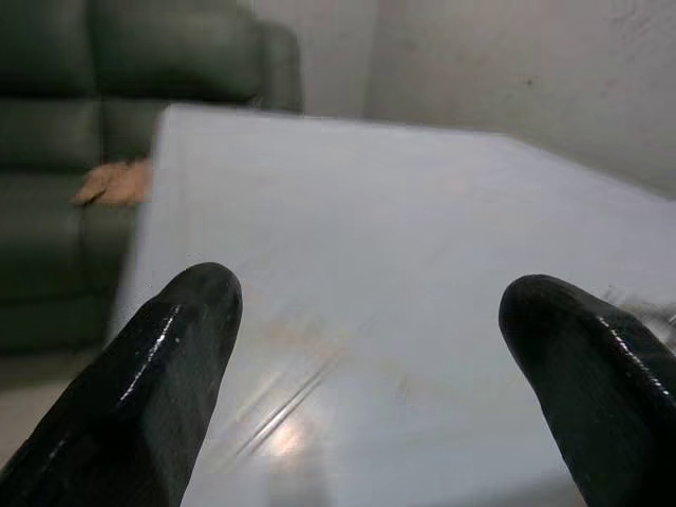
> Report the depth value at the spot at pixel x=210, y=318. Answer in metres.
Estimated at 0.081 metres.
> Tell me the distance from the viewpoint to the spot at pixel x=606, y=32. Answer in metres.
The depth is 0.882 metres.
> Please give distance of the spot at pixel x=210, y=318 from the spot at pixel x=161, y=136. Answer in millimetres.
They're about 643 millimetres apart.
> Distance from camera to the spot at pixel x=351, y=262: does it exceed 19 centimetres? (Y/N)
Y
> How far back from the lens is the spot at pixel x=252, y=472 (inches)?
The depth is 7.2 inches.
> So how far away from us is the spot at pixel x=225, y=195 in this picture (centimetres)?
The spot at pixel x=225, y=195 sits about 44.8 centimetres away.
